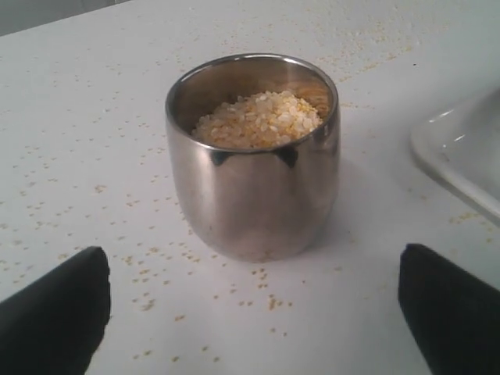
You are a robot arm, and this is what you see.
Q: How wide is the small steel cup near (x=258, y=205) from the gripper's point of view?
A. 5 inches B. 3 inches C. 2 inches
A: B
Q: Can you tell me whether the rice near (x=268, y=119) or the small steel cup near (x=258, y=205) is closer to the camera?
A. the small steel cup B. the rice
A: A
